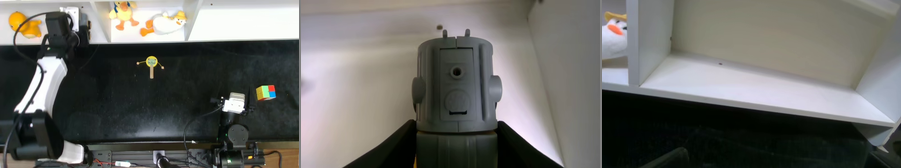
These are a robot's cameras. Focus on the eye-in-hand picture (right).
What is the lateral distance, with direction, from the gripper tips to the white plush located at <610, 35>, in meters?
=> 0.24m to the left
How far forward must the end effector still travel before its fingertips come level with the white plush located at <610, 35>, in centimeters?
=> Around 19cm
